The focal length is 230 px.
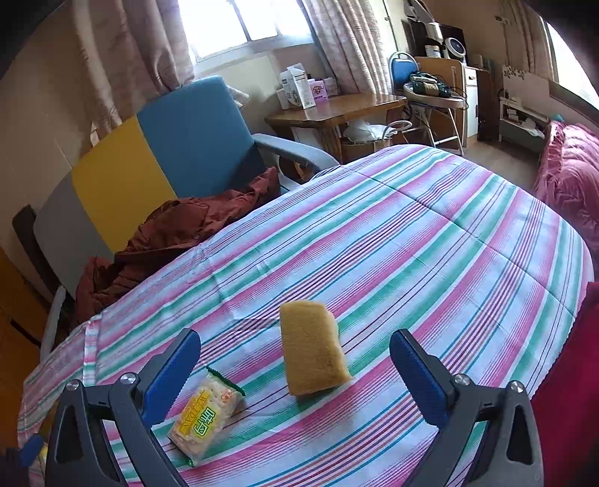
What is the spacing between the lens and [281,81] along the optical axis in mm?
985

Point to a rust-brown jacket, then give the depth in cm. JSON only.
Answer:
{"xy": [180, 229], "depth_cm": 48.0}

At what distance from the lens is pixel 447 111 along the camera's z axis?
44.79 inches

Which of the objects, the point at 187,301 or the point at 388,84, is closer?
the point at 187,301

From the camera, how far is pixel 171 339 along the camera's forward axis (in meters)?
0.279

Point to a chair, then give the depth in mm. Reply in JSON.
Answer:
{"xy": [195, 139], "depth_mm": 731}

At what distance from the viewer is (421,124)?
3.878 feet

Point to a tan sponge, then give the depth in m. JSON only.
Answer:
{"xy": [313, 356], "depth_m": 0.174}

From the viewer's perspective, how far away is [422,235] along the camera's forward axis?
0.281 meters

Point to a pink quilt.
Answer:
[569,176]

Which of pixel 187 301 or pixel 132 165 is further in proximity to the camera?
pixel 132 165

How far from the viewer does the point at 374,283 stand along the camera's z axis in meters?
0.255

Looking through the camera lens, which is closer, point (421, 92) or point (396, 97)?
point (396, 97)

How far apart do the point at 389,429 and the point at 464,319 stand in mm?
134

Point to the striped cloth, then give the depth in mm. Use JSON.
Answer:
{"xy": [431, 244], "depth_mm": 266}

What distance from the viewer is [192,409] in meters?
0.187

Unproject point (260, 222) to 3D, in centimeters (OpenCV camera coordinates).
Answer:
(-5.9, -6.9, 39.9)

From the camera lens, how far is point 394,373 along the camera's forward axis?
18.1cm

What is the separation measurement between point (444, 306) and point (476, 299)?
4.3 centimetres

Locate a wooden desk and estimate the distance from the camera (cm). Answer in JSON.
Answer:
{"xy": [337, 109], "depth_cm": 78.3}

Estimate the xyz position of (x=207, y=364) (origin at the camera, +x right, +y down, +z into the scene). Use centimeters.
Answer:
(-10.4, 12.3, 24.3)

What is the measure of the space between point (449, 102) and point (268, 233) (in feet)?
4.812

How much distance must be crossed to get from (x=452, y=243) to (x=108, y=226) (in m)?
1.074
